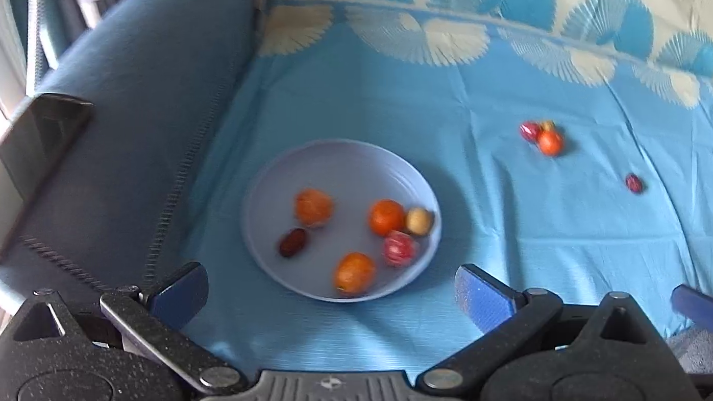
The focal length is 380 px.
Planning a pinch grasp: is the plate narrower than the 470 millimetres finger gap? Return JSON.

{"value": true}

Which of the pale fruit at (419, 220) or the phone is the shorter distance from the camera? Return JSON.

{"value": "phone"}

In the real world, how wide is the red apple? Measure in mm. Return JSON.

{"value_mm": 32}

Tell which is farther away: the dark date or the plate. Return JSON.

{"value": "plate"}

Identify whichever of the red apple and the lone red fruit at (635, 184) lies farther from the camera. Return JSON.

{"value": "lone red fruit"}

